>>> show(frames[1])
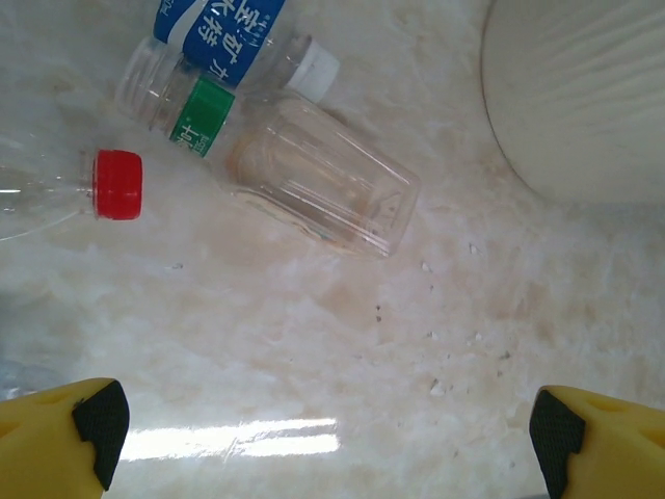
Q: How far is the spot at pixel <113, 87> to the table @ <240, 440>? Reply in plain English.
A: Taking depth into account, the spot at pixel <113, 87> and the table @ <240, 440> are 21.6 cm apart.
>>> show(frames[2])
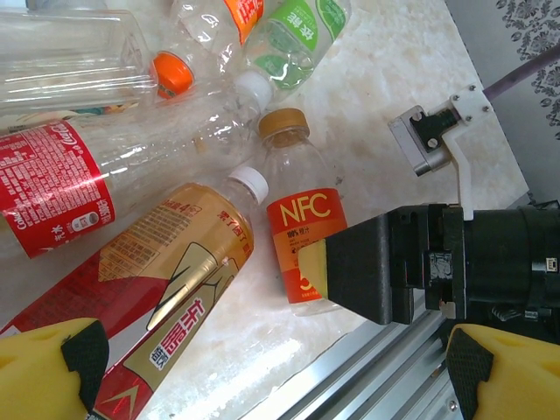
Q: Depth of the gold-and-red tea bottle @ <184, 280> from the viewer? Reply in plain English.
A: The camera is separated from the gold-and-red tea bottle @ <184, 280> by 17.5 cm.
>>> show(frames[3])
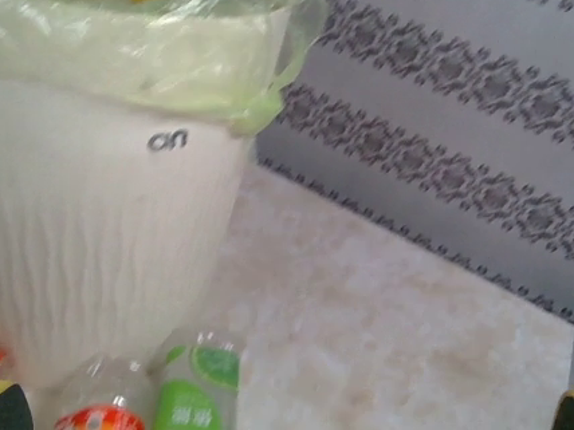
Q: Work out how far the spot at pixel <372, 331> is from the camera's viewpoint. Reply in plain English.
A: The camera sees the spot at pixel <372, 331> at a depth of 53.5 cm.
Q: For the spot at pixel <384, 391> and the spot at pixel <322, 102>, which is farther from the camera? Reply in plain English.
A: Of the pair the spot at pixel <384, 391> and the spot at pixel <322, 102>, the one farther out is the spot at pixel <322, 102>.
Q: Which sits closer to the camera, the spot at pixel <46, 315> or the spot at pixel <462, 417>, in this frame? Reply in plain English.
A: Looking at the spot at pixel <46, 315> and the spot at pixel <462, 417>, the camera sits closer to the spot at pixel <46, 315>.
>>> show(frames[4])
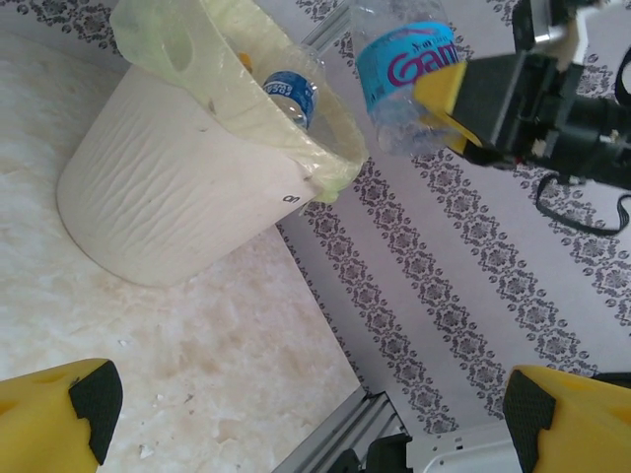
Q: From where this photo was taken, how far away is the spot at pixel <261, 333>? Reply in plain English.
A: By my estimate, the spot at pixel <261, 333> is 62.1 cm from the camera.
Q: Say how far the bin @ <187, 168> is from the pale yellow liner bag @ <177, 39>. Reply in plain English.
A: In the real scene, the bin @ <187, 168> and the pale yellow liner bag @ <177, 39> are separated by 10.9 cm, point to point.
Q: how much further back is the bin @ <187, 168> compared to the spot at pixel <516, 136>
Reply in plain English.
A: The distance from the camera to the bin @ <187, 168> minus the distance to the spot at pixel <516, 136> comes out to 10.7 cm.
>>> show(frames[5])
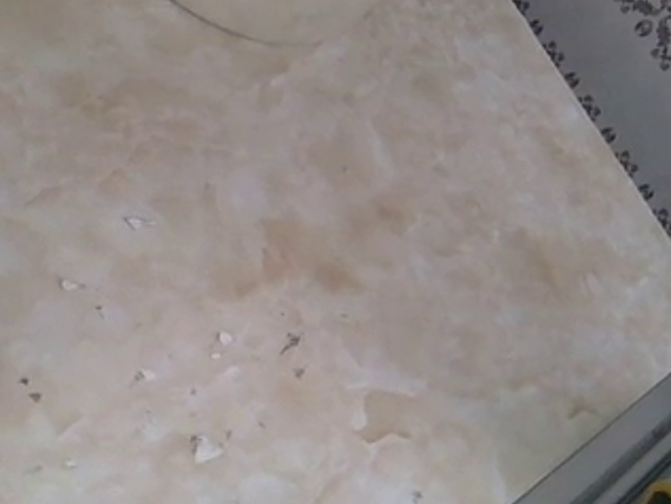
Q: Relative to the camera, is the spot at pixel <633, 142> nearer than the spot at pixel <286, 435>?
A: Nope.
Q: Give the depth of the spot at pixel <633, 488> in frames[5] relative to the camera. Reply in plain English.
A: The spot at pixel <633, 488> in frames[5] has a depth from the camera of 54.0 cm.
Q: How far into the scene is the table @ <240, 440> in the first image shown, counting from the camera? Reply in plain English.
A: By my estimate, the table @ <240, 440> in the first image shown is 25.2 cm from the camera.
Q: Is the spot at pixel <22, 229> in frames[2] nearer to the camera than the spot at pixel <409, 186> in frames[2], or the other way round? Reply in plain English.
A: Between the spot at pixel <409, 186> in frames[2] and the spot at pixel <22, 229> in frames[2], the one closer to the camera is the spot at pixel <22, 229> in frames[2].
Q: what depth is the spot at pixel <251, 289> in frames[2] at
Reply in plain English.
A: Measured from the camera, the spot at pixel <251, 289> in frames[2] is 26.7 cm away.
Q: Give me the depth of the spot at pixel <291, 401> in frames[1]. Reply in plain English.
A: The distance from the camera to the spot at pixel <291, 401> in frames[1] comes out to 26.6 cm.
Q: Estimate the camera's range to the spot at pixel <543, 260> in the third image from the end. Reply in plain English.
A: From where the picture was taken, the spot at pixel <543, 260> in the third image from the end is about 68.4 cm away.
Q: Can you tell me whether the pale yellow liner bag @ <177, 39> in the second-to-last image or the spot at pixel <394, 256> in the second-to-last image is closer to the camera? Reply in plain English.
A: Comparing how far the pale yellow liner bag @ <177, 39> in the second-to-last image and the spot at pixel <394, 256> in the second-to-last image are from the camera, the nearer is the pale yellow liner bag @ <177, 39> in the second-to-last image.
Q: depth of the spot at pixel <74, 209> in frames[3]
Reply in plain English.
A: The spot at pixel <74, 209> in frames[3] has a depth from the camera of 29.6 cm.
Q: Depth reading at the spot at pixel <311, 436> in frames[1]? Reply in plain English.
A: The spot at pixel <311, 436> in frames[1] appears at a camera distance of 27.3 cm.
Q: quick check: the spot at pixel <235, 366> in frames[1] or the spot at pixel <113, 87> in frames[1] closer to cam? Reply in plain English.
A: Between the spot at pixel <235, 366> in frames[1] and the spot at pixel <113, 87> in frames[1], the lens is nearest to the spot at pixel <113, 87> in frames[1].
